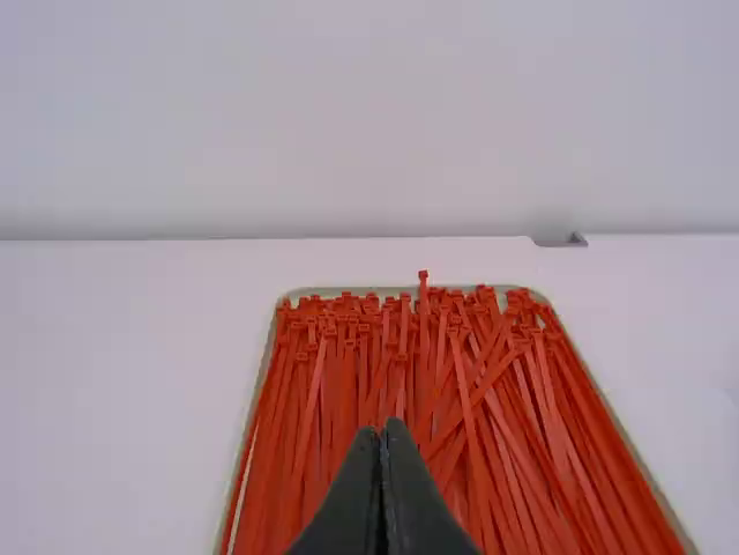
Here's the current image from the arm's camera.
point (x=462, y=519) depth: 9.9 inches
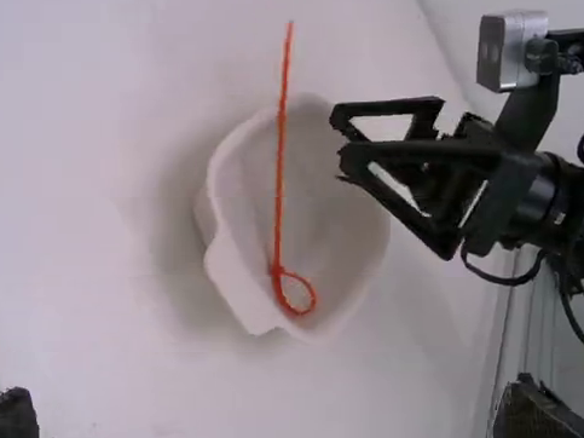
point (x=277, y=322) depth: 10.5 inches
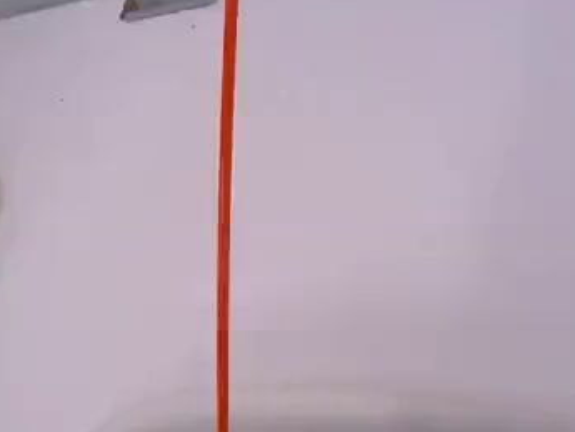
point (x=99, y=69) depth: 14.8 inches
